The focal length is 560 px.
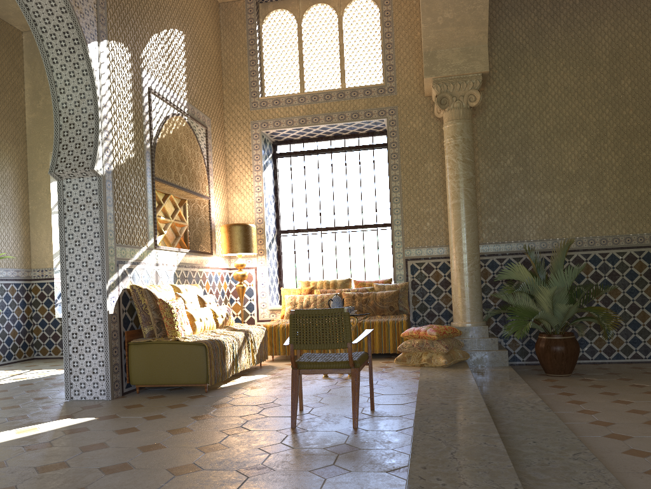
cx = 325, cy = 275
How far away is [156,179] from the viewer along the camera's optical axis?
9.39m

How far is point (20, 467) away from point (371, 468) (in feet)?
9.88

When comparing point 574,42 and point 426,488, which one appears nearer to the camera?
point 426,488

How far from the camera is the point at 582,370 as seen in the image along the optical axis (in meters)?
10.6

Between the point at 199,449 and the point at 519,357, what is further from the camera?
the point at 519,357

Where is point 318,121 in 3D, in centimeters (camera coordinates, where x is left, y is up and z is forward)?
(16, 338, 1237)

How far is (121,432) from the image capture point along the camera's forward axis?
5.93 metres

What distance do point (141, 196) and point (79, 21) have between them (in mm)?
2585

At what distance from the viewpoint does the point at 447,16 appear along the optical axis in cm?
1039

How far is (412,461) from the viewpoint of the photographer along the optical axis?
449 cm

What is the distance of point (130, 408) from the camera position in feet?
23.4

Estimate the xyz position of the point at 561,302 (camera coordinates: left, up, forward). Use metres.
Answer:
(-4.08, -0.46, 9.76)

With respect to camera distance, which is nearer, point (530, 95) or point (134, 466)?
point (134, 466)

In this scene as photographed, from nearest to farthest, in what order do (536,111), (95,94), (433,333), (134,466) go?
(134,466) → (95,94) → (433,333) → (536,111)

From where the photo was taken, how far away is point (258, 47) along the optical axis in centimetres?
1272

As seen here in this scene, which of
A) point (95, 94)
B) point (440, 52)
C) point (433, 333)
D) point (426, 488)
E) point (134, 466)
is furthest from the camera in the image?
point (440, 52)

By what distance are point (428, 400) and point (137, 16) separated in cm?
743

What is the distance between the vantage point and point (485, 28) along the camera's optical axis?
10478 millimetres

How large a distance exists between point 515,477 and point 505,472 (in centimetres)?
12

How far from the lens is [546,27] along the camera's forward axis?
11.5m

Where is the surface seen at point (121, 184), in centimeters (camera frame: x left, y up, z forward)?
(303, 136, 833)

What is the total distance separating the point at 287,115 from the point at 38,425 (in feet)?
27.5

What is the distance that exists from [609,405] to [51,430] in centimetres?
705
